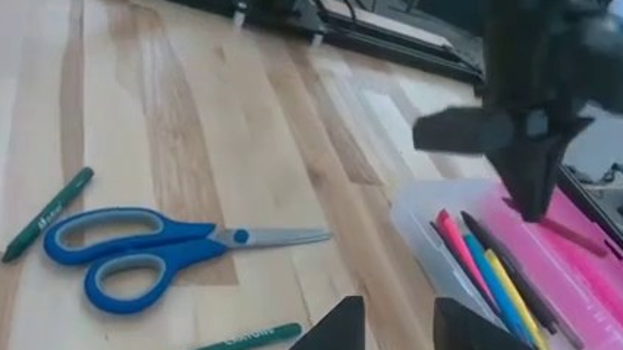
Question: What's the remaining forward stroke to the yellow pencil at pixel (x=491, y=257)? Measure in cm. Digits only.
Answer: 30.5

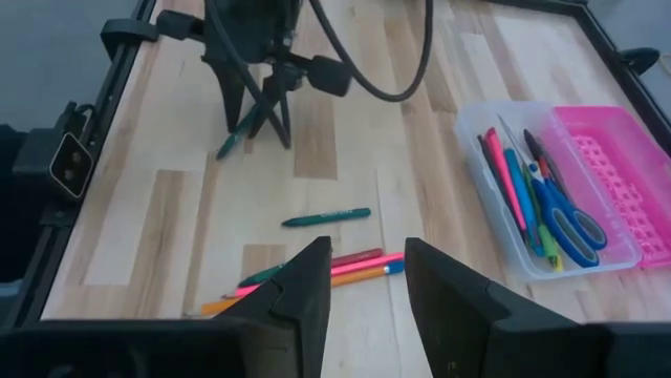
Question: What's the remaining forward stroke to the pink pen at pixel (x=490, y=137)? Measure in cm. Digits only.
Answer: 31.9

